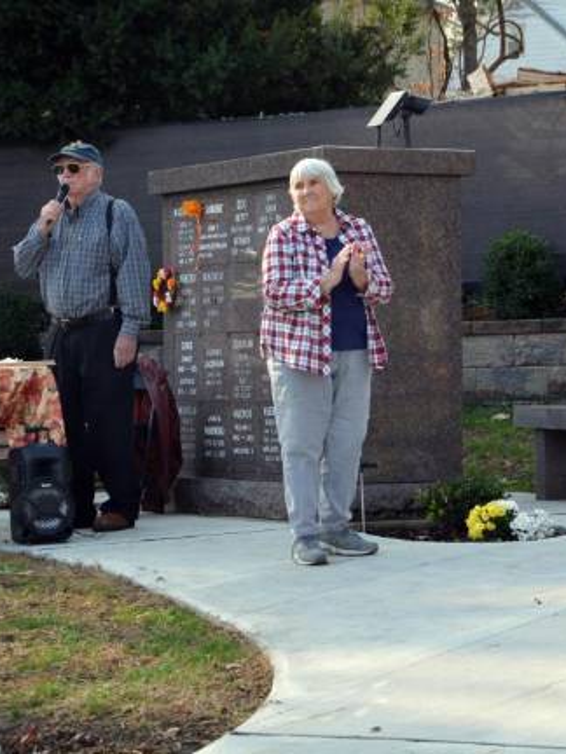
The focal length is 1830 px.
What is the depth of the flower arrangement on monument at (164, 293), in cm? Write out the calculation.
Edge pixels: (164, 267), (167, 314)
Real size ≈ 29.2 cm
Size in the image = sqrt((167 - 164)^2 + (314 - 267)^2) = 47 px
Depth = focal length * real size / size in the image = 1830 * 29.2 / 47 = 1136.9 cm
